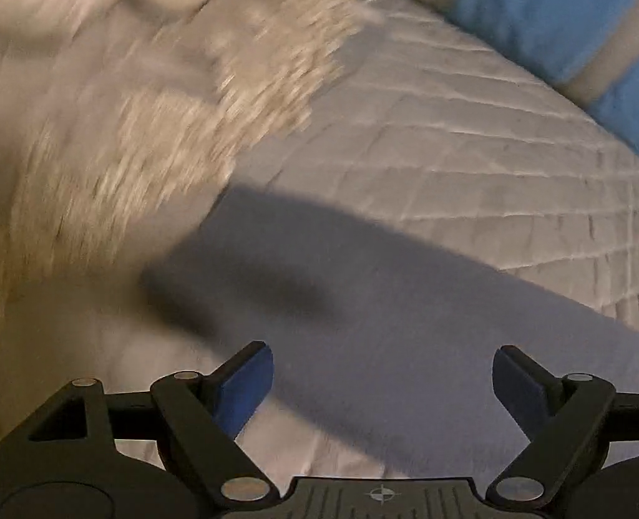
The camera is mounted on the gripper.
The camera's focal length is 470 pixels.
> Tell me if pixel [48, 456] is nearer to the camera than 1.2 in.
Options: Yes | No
No
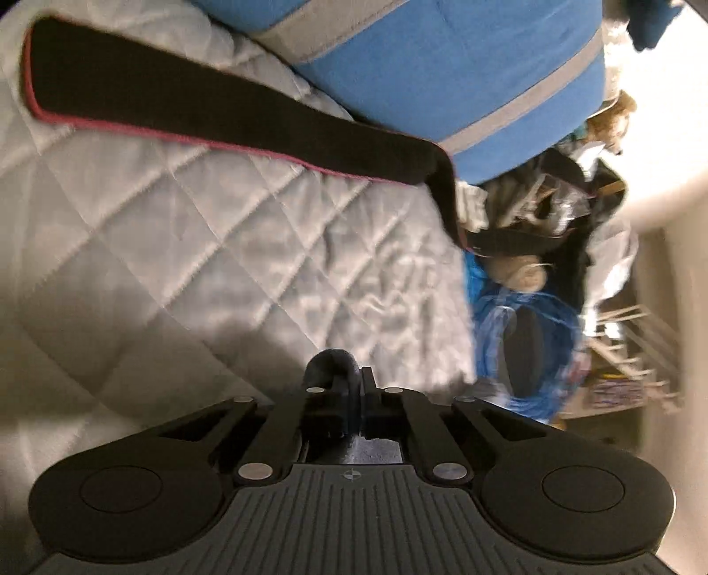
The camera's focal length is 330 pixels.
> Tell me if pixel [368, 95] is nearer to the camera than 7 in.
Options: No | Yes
No
